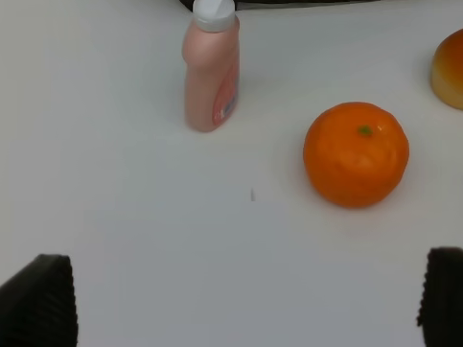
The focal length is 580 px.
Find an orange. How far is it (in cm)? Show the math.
Pixel: (356, 144)
Edges: (309, 131), (401, 177)
Apparent span = √((401 − 309)² + (177 − 131)²) = 103 px
Real span ≈ 6.8 cm
Depth = focal length × real span ÷ apparent span = 580 × 6.8 ÷ 103 = 38.3 cm
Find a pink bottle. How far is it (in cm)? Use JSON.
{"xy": [211, 47], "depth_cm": 39.0}
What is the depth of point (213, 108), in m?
0.434
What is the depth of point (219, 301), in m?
0.372
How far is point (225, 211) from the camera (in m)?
0.412
